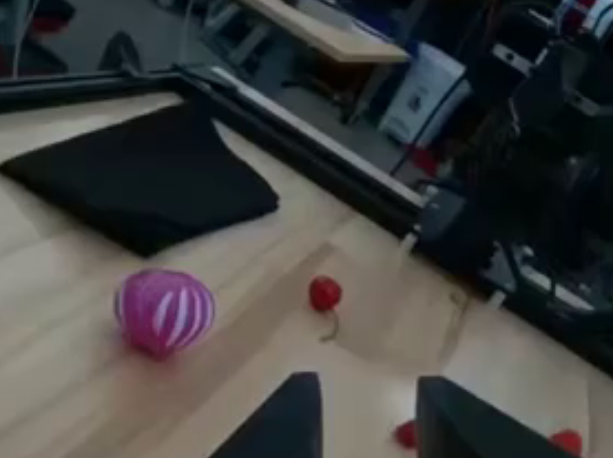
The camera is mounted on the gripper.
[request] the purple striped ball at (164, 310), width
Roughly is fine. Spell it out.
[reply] Five centimetres.
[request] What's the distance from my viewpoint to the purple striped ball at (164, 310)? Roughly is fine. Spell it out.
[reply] Thirty-eight centimetres.
